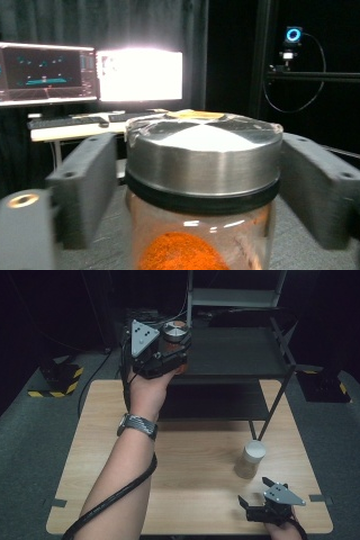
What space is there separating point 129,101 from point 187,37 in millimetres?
657

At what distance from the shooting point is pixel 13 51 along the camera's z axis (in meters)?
1.283

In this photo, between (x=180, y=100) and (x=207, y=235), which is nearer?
(x=207, y=235)

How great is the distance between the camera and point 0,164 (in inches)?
58.94

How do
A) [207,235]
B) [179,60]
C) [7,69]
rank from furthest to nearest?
[179,60]
[7,69]
[207,235]

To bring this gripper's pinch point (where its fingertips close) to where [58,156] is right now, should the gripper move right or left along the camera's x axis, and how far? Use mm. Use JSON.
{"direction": "left", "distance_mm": 725}

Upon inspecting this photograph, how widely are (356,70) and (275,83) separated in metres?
0.362

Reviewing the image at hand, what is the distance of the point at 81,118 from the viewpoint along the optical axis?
1455mm

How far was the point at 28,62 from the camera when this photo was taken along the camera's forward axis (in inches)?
52.58

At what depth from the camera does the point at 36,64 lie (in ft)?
4.462

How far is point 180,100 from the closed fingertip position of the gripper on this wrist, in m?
1.800

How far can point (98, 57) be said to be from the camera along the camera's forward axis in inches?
60.05

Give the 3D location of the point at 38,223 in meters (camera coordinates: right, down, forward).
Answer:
(-0.036, 0.022, 0.060)

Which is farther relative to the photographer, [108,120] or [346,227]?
[108,120]

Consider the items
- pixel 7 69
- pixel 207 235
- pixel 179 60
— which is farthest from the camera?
pixel 179 60

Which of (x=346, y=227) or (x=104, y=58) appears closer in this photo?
(x=346, y=227)

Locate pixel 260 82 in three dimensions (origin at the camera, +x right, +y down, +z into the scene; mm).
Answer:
(421, -275, 1299)

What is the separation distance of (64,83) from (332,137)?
1.462 m

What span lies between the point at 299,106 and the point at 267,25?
0.436 meters

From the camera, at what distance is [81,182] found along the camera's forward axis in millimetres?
73

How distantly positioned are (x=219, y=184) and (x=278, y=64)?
1356 millimetres

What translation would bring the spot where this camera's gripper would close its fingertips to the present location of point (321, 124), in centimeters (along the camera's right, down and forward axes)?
(64.1, -5.7, 102.7)

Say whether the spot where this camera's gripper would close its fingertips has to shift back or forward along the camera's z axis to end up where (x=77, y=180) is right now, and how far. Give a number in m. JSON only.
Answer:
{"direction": "back", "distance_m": 0.042}

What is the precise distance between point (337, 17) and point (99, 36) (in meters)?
1.346

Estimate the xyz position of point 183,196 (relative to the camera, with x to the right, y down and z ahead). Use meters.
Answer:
(0.001, 0.018, 0.073)

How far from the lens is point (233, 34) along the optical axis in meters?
1.501

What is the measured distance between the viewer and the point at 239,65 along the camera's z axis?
1.477 meters
